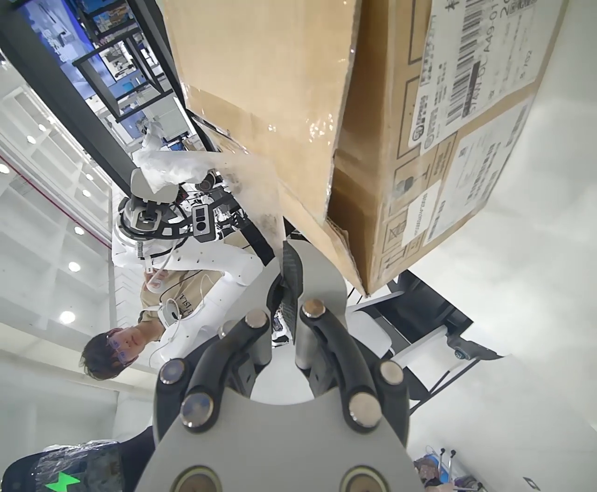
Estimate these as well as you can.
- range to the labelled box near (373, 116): 9 centimeters.
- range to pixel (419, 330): 75 centimeters.
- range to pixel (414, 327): 76 centimeters.
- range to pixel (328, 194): 10 centimeters.
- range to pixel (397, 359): 53 centimeters.
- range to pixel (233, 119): 17 centimeters.
